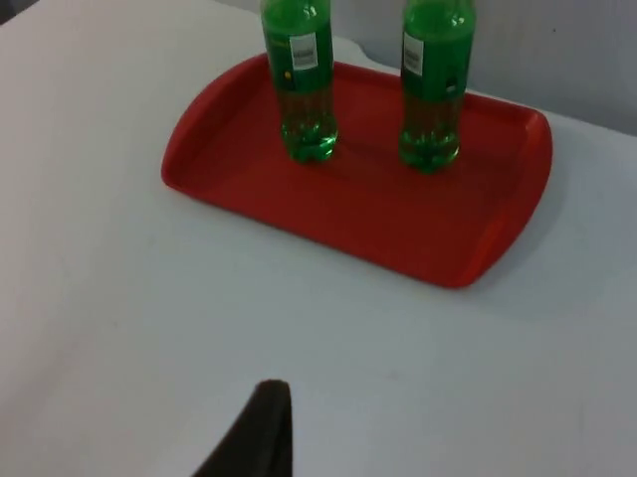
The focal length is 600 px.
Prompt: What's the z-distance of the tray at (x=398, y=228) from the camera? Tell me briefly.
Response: Close to 582 mm.

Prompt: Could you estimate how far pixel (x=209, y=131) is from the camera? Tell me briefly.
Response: 678 mm.

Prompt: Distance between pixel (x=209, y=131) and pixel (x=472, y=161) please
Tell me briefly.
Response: It's about 287 mm.

